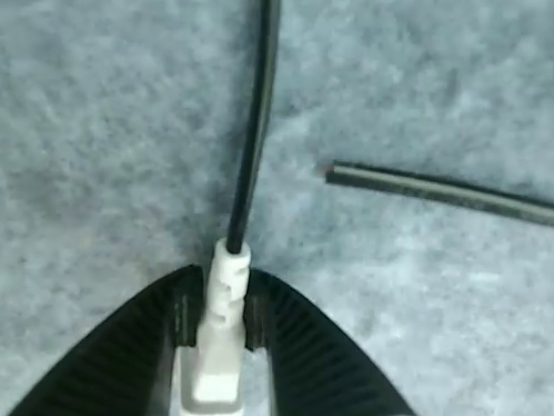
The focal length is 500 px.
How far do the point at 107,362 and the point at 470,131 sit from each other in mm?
97

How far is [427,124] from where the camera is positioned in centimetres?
12.4

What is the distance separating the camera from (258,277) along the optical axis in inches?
5.23

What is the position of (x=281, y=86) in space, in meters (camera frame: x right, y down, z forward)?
(0.001, -0.029, 0.120)

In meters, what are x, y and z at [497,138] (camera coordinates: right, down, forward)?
(0.054, -0.017, 0.125)

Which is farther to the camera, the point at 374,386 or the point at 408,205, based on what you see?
the point at 408,205

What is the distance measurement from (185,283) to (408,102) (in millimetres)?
69

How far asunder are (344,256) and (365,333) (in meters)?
0.029

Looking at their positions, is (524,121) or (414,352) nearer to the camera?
(524,121)

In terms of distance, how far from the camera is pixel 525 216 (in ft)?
0.434

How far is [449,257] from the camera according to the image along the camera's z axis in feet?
0.469

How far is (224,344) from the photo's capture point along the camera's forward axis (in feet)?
0.404

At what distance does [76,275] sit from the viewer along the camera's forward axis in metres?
0.150

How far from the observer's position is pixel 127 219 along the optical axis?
14.0 cm

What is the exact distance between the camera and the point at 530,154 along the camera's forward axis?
12.7cm

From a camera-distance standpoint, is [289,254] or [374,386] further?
[289,254]

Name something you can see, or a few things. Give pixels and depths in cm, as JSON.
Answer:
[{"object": "white plug", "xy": [213, 365], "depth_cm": 12.3}]
